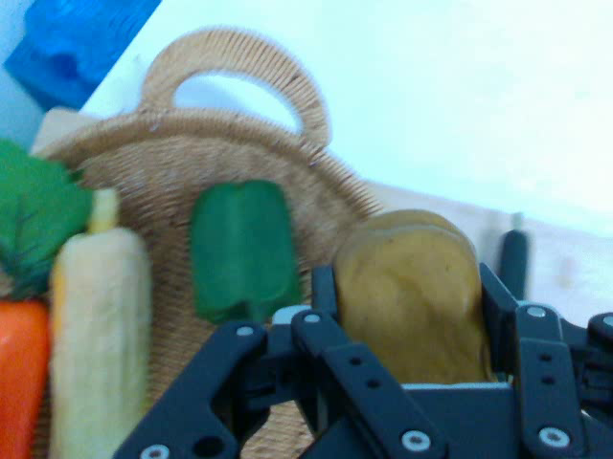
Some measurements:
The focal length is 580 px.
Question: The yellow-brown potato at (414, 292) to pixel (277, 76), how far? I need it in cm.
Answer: 17.5 centimetres

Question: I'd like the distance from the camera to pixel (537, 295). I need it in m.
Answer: 0.392 metres

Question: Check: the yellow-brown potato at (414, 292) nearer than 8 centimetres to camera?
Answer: no

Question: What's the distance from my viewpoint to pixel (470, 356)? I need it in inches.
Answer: 6.3 inches

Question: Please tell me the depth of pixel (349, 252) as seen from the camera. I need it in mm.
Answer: 180 millimetres

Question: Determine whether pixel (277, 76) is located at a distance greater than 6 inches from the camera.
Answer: yes

